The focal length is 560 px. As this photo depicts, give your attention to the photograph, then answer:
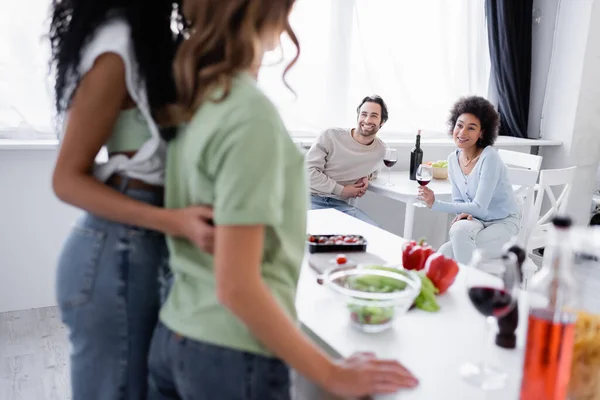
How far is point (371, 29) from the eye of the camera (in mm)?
3850

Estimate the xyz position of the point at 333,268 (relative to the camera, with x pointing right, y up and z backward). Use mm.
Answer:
(77, -157, -1281)

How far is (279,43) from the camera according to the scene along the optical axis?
32.4 inches

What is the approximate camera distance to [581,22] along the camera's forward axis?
422cm

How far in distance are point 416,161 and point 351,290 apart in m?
2.49

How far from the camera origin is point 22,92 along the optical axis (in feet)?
9.68

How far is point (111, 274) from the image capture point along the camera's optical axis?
907mm

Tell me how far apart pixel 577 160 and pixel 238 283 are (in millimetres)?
4419

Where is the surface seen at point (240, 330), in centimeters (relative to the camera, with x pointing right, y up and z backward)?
(-8, -18, -78)

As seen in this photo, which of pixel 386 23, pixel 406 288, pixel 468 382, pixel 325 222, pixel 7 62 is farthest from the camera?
pixel 386 23

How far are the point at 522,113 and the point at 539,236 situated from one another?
68.3 inches

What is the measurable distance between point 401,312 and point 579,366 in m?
0.35

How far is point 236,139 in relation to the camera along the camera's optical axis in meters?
0.69

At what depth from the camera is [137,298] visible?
930 mm

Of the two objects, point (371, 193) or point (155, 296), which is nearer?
point (155, 296)

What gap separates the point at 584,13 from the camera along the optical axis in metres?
4.20

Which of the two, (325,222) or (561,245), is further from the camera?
(325,222)

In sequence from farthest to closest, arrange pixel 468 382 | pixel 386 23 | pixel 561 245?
pixel 386 23, pixel 468 382, pixel 561 245

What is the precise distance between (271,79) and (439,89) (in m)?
1.37

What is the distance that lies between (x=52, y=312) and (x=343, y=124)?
2.18 m

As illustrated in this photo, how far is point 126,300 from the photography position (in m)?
0.92

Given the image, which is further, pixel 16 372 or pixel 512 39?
pixel 512 39

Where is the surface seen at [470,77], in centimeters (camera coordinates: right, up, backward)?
(131, 94, -429)
